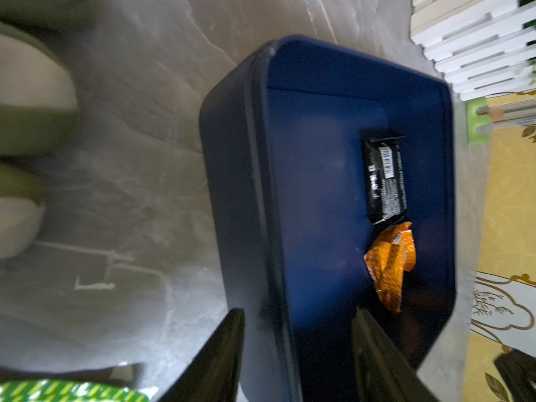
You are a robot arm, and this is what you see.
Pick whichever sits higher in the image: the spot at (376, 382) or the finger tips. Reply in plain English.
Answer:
In the image, the finger tips appear higher than the spot at (376, 382).
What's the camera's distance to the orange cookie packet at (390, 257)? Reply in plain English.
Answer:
Relative to the camera, the orange cookie packet at (390, 257) sits at a depth of 19.3cm.
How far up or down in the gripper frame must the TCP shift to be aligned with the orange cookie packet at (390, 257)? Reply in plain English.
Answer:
For the arm to point straight at the orange cookie packet at (390, 257), its up/down shift in the gripper's own frame is 4.4cm down.
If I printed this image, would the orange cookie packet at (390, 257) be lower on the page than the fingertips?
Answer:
No.
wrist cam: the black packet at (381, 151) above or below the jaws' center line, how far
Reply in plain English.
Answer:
Viewed through the wrist-mounted camera, the black packet at (381, 151) is displaced vertically from the gripper's boresight by 3.0cm up.
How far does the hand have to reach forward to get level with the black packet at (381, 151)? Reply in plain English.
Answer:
Along the gripper's pointing direction, the black packet at (381, 151) lies ahead of the fingertips by 13.2cm.
